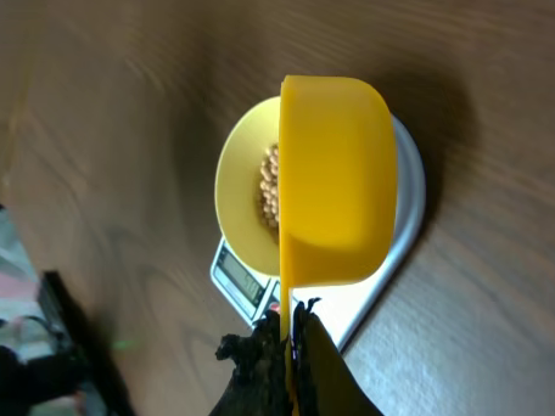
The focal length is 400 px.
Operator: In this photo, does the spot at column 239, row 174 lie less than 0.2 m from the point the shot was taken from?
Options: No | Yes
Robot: No
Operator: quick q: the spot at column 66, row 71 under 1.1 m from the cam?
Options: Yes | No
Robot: Yes
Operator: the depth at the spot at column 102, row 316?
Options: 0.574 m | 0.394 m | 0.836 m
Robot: 0.574 m
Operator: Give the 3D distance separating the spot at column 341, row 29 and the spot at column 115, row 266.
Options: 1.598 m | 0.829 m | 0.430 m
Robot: 0.430 m
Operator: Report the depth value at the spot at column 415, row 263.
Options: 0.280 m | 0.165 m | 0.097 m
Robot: 0.280 m
